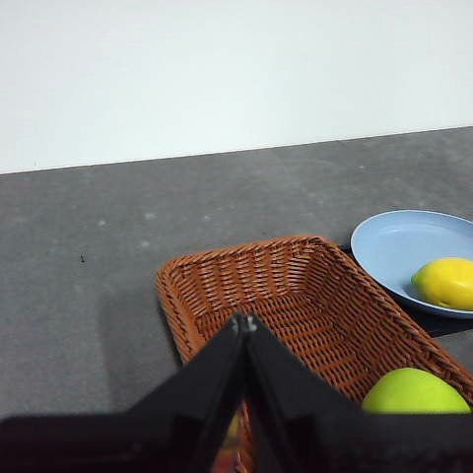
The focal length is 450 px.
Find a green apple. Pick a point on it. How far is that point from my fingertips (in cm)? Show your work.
Where the fingertips would meet: at (243, 327), depth ≈ 13.3 cm
Green apple: at (406, 389), depth ≈ 30.5 cm
Ahead = object depth - fingertip depth = 30.5 - 13.3 = 17.2 cm
Right of the fingertips ≈ 11.0 cm
Down from the fingertips ≈ 7.7 cm
Distance = √(ahead² + right² + down²) = √(17.2² + 11.0² + 7.7²) = 21.8 cm
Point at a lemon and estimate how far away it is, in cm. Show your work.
Pixel: (454, 283)
Opposite edges: (450, 308), (459, 257)
Size in the image = √((459 - 450)² + (308 - 257)²) = 52 px
Physical size ≈ 5.5 cm
Depth = focal length · physical size / size in the image = 450 · 5.5 / 52 = 47.6 cm
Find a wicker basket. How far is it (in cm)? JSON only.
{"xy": [316, 300], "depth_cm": 47.9}
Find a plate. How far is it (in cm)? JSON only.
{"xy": [392, 243], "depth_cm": 58.8}
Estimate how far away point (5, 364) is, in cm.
41.0
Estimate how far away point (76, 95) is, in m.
0.72
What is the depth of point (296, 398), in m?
0.08
